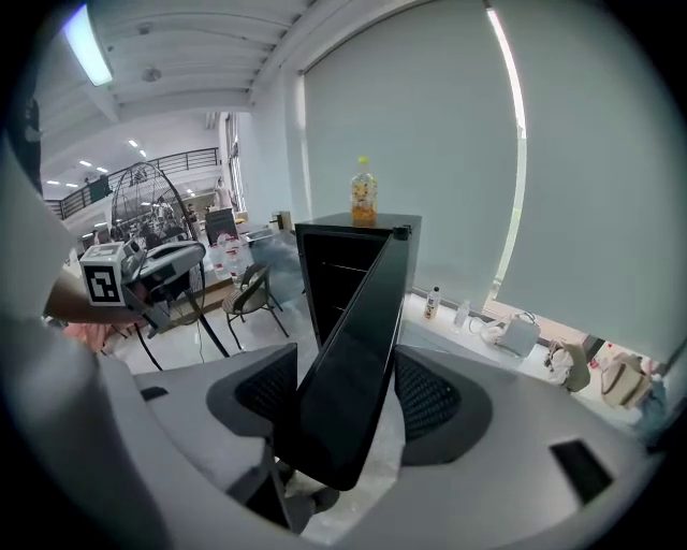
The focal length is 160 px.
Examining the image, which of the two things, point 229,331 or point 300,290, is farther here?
point 300,290

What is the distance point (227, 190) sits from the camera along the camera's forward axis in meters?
5.012

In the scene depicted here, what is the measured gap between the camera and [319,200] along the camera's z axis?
1622 millimetres

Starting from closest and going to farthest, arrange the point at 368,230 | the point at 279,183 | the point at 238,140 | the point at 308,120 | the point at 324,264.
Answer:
the point at 368,230 → the point at 324,264 → the point at 308,120 → the point at 279,183 → the point at 238,140

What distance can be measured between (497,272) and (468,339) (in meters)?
0.430

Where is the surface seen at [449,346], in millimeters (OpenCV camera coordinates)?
(611, 466, 825)

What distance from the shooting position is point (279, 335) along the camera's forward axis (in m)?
1.385

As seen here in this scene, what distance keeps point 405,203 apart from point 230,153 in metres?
7.029

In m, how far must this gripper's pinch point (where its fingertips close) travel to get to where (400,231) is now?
0.289

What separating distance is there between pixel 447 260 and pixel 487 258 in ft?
0.801

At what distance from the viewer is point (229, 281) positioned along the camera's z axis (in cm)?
203.1

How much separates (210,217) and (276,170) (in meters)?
1.552

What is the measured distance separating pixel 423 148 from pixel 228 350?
7.026 feet

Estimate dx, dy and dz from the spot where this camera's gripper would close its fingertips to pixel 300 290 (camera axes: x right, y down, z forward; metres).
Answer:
(-0.600, 0.230, 1.925)

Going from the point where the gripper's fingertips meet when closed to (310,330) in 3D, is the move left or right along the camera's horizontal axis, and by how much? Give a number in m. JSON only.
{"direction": "left", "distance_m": 0.339}

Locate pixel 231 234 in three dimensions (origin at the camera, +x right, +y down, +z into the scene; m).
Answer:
(-2.044, -0.598, 2.482)

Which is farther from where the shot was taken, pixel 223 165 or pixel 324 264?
pixel 223 165

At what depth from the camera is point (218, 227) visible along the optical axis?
2280mm

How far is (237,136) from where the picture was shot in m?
2.483

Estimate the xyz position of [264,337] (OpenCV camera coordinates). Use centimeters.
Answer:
(-77.2, 64.8, 135.6)

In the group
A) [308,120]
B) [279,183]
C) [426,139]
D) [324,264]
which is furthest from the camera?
[279,183]

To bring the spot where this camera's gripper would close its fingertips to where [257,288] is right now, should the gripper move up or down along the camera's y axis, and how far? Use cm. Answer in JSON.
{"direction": "down", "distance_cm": 9.3}

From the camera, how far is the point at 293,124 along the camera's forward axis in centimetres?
130.1

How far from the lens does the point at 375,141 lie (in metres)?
0.957

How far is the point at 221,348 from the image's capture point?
0.856 m

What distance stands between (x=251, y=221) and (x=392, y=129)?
10.980ft

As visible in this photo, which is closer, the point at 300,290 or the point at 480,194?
the point at 480,194
